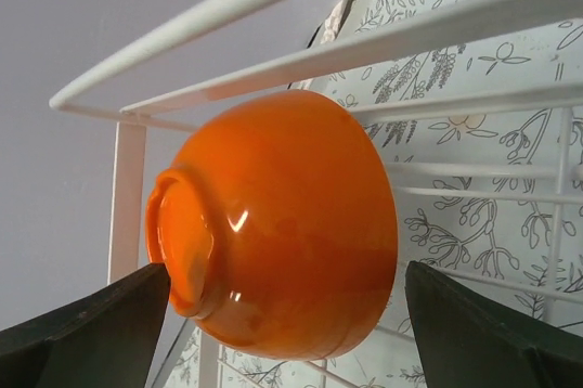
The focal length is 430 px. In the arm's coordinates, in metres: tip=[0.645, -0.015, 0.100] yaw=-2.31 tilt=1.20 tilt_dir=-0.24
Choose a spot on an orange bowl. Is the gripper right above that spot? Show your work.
Orange bowl: pixel (272, 215)
Spot straight below the gripper: (286, 274)
Error right in the picture ≈ 0.016 m (as if seen from straight overhead; perspective puts the point's pixel left of the landing spot)
Error up in the picture ≈ 0.019 m
Picture right, in the arm's axes = (cos(yaw), sin(yaw)) = (cos(-2.31), sin(-2.31)) = (-0.674, -0.739)
Picture up, in the arm's axes = (-sin(yaw), cos(yaw)) = (0.739, -0.674)
Move = error right × picture right + error up × picture up = 0.016 × (-0.674, -0.739) + 0.019 × (0.739, -0.674) = (0.003, -0.025) m
New position = tip + move = (0.645, -0.015) + (0.003, -0.025) = (0.648, -0.040) m
Length of the move = √(0.003² + (-0.025)²) = 0.025 m
Lined up (within 0.02 m)? 0.025 ≥ 0.02, so no
